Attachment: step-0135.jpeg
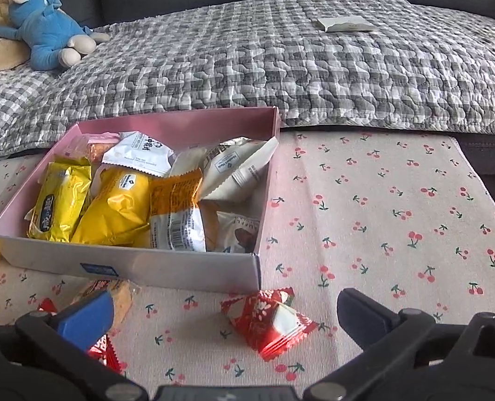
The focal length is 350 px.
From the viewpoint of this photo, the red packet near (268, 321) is 7.5 inches away.
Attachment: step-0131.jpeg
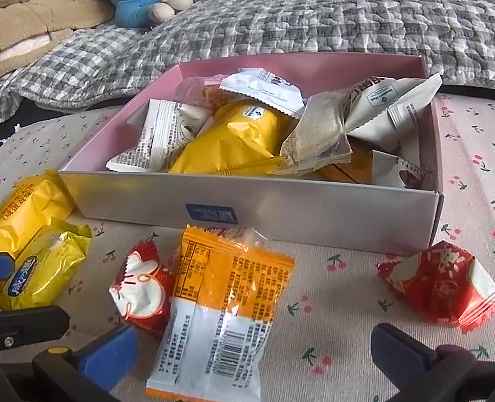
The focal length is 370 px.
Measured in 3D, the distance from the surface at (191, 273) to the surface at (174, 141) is 5.7 inches.
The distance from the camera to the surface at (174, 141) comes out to 10.7 inches.
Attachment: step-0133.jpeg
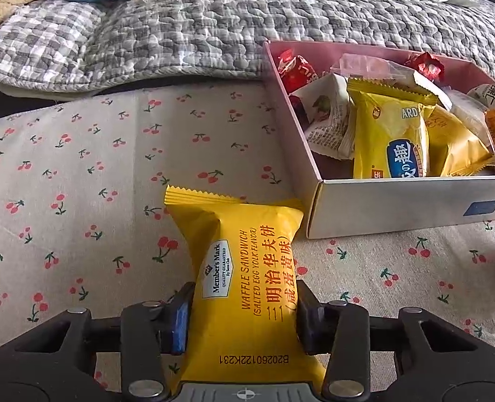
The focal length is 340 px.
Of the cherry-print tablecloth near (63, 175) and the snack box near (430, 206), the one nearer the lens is the snack box.
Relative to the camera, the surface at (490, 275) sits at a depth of 7.0 inches.
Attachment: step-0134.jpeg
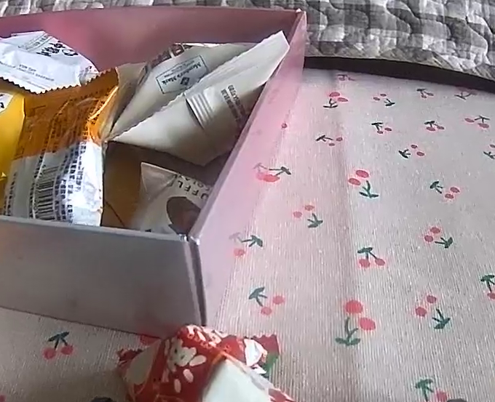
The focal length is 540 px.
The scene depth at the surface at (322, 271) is 7.7 inches.
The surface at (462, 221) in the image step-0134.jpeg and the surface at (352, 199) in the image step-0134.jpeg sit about 1.9 inches from each other.
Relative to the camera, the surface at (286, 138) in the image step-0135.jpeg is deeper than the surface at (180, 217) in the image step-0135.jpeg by 5.6 inches.
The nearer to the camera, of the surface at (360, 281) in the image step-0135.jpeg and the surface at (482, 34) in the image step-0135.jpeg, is the surface at (360, 281) in the image step-0135.jpeg.
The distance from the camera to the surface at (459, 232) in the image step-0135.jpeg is 10.4 inches.
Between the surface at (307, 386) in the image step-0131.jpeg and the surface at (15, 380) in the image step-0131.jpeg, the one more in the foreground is the surface at (15, 380) in the image step-0131.jpeg.
